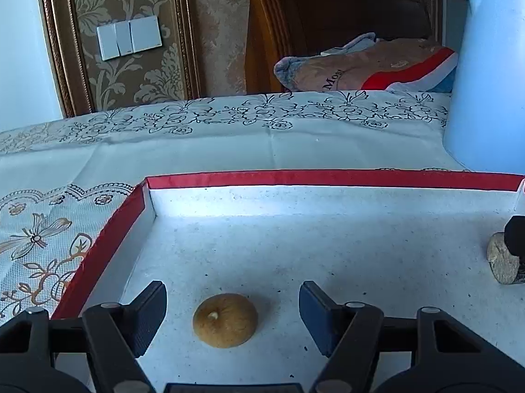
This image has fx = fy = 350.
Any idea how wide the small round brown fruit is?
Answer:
The small round brown fruit: about 3.2 cm.
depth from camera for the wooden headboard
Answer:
117.5 cm from the camera.
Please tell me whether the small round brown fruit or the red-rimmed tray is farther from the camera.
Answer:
The red-rimmed tray is further away.
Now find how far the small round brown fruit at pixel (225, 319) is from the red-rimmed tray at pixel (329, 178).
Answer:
approx 13.1 cm
